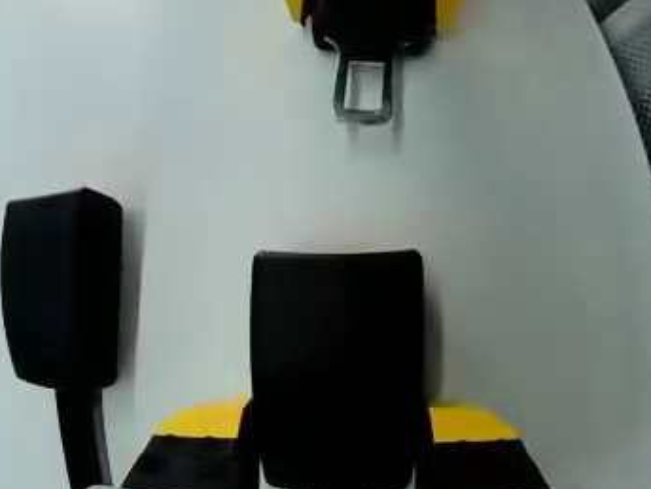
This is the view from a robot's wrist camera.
closer one (the point at x=332, y=91, the point at x=438, y=325) = the point at x=438, y=325
line length the point at x=438, y=325 to the point at x=197, y=440 = 8.6 cm
the point at x=197, y=440 observed depth = 8.1 cm
distance from camera to the point at x=229, y=254 = 14.5 cm
lens-to-point at x=587, y=171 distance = 13.7 cm
the point at x=229, y=254 to the point at x=148, y=319 straight line = 4.2 cm
